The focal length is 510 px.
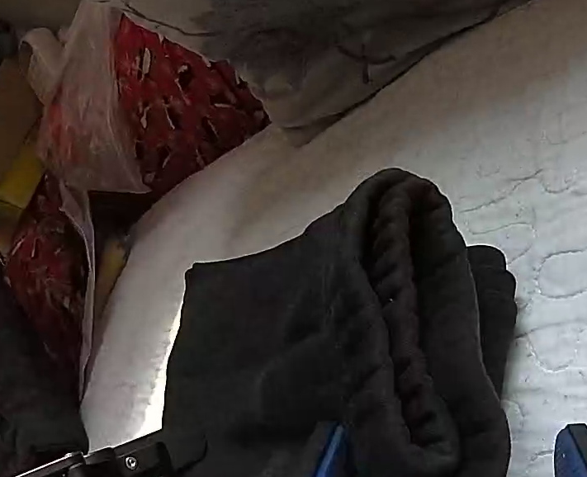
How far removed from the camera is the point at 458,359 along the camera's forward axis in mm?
115

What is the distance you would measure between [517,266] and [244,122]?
1.475ft

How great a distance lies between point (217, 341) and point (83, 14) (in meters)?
0.585

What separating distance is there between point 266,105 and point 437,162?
203 mm

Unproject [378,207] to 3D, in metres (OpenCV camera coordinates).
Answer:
(0.024, -0.009, 0.142)

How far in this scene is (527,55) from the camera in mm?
220

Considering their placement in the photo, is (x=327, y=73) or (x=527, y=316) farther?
(x=327, y=73)

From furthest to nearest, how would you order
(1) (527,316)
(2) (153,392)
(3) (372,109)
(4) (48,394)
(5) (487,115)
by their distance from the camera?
(4) (48,394)
(2) (153,392)
(3) (372,109)
(5) (487,115)
(1) (527,316)

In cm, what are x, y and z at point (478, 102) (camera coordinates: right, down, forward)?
(8.6, -6.8, 23.0)

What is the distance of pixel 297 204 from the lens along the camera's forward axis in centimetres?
33.2

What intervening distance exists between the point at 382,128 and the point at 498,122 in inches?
3.66

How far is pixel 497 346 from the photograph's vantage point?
0.463 feet

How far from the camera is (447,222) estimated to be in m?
0.138

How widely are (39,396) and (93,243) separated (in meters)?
0.235

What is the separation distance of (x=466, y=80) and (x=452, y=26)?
0.059 m

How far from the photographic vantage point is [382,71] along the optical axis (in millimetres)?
318

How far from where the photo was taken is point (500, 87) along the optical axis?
0.223 m

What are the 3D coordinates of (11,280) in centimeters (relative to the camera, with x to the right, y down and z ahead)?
(-57.6, 6.0, 90.5)

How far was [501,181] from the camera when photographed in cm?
18.8

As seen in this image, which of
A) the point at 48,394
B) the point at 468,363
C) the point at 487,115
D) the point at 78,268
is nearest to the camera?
the point at 468,363

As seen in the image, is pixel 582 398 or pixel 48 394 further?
pixel 48 394

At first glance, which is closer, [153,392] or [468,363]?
[468,363]

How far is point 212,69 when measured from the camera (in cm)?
50.6
